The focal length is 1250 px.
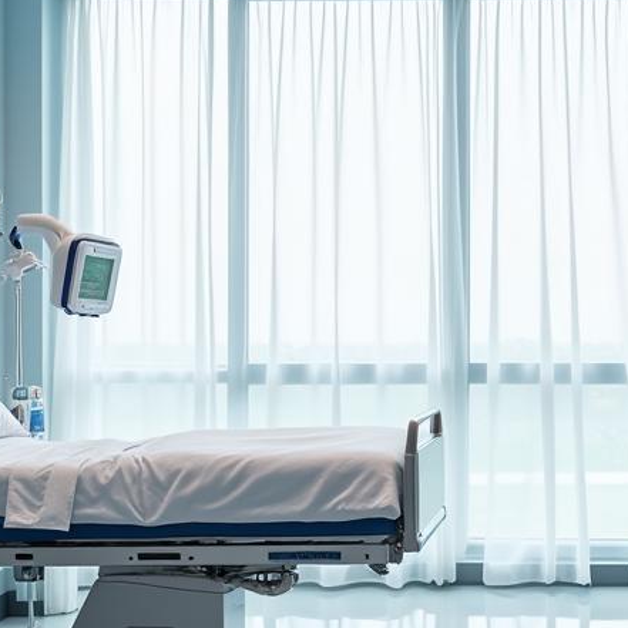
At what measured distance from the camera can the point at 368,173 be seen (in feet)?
19.0

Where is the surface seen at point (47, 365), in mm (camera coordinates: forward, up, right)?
(5766, -238, -1200)

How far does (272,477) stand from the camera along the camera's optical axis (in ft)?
11.4

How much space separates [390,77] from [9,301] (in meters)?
2.00

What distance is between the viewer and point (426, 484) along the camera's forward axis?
3557mm

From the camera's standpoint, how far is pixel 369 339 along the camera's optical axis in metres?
5.76

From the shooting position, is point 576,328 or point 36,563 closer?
point 36,563

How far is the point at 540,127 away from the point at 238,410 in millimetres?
1906

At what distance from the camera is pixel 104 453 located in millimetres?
3864

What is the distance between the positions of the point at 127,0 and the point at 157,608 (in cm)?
321

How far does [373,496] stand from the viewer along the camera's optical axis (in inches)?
134

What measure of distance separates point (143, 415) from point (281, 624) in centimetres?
125

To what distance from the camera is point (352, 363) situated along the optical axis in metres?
5.75

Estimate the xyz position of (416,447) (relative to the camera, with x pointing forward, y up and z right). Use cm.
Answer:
(345, -37, 29)

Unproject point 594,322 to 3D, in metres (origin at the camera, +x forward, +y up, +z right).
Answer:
(5.64, -0.04, 1.29)

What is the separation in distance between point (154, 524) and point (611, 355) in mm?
2834

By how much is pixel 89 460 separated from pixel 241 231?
2364 millimetres

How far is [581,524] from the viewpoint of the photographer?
5578 mm

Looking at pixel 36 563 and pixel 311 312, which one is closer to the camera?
pixel 36 563

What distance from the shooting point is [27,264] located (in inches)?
189
